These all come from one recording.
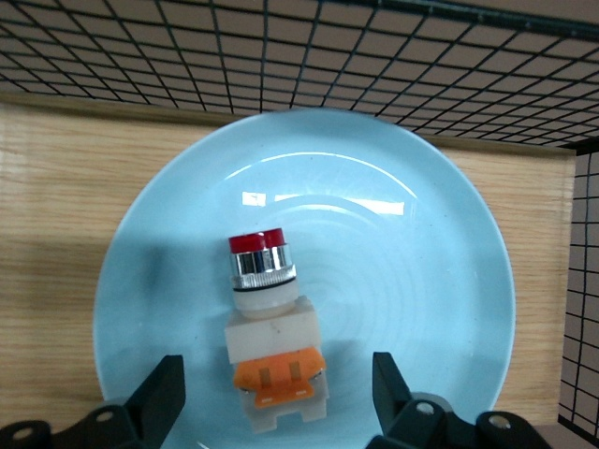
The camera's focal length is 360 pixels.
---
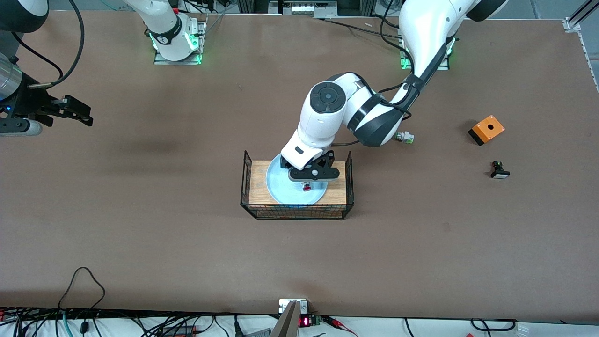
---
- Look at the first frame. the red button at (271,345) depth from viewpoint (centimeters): 14.6
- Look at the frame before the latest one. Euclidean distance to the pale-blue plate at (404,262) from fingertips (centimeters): 7.7
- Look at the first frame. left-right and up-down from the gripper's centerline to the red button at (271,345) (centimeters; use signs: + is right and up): (-0.2, 1.7)
